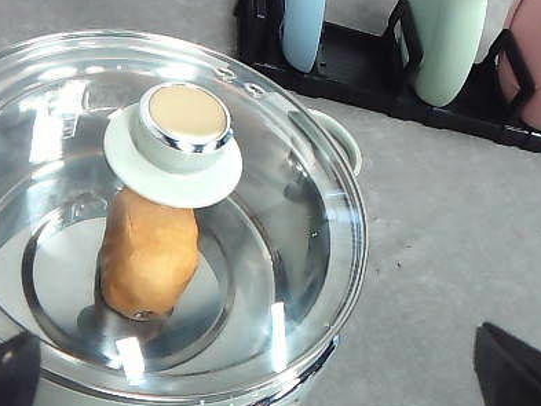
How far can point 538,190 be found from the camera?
2.274ft

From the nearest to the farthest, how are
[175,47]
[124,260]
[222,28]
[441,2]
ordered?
[124,260] < [175,47] < [441,2] < [222,28]

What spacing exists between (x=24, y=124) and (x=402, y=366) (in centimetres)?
32.6

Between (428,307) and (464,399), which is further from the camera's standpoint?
(428,307)

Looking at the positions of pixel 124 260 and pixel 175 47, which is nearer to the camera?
pixel 124 260

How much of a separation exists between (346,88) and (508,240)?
225 millimetres

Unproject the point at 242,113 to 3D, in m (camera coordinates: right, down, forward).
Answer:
(-0.018, -0.059, 0.411)

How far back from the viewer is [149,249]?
13.98 inches

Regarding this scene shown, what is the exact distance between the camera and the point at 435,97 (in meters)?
0.66

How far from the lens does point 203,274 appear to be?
45.0cm

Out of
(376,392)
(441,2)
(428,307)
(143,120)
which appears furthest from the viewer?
(441,2)

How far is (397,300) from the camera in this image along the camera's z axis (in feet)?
1.73

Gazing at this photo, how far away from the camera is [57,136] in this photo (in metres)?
0.40

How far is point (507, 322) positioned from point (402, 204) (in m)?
0.14

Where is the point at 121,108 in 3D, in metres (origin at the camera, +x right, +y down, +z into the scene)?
(-0.099, -0.064, 0.417)

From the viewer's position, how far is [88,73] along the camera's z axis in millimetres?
390

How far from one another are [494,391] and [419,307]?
1.408ft

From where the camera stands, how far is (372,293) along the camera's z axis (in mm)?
525

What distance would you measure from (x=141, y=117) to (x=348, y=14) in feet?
1.83

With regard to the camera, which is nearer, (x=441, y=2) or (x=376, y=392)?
(x=376, y=392)

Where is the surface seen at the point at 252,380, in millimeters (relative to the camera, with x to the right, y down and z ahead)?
(-8, 84, 297)

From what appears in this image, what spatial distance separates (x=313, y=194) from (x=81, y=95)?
0.16m

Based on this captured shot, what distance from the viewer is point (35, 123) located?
0.38 meters
